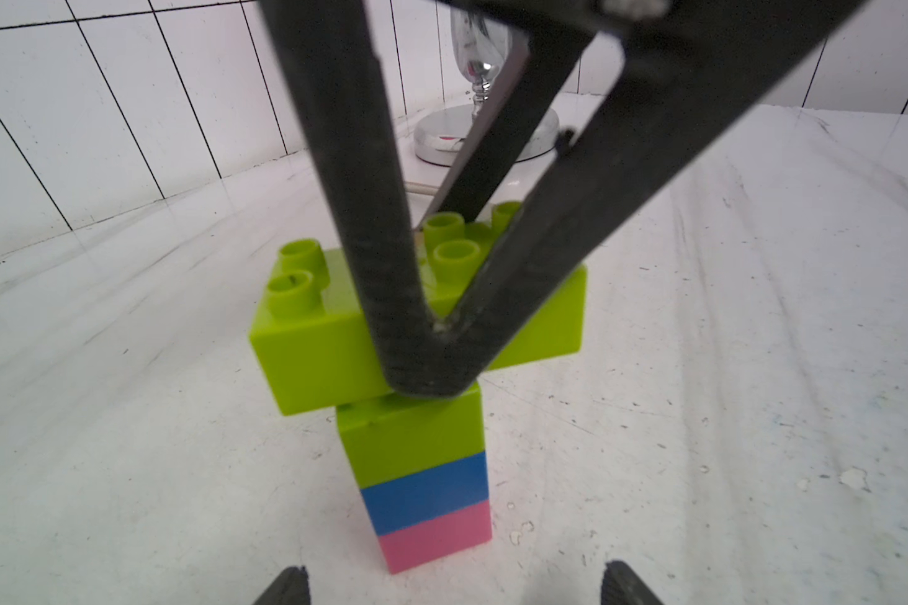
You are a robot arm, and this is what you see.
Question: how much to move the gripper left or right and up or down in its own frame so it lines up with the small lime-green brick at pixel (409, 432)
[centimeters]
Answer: Shift 0.7 centimeters left and 3.4 centimeters up.

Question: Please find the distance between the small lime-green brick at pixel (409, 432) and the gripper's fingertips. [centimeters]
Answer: 3.5 centimeters from the fingertips.

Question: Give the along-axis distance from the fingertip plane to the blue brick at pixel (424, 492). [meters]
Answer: 0.011 meters.

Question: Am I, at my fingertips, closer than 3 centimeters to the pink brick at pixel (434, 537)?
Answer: Yes

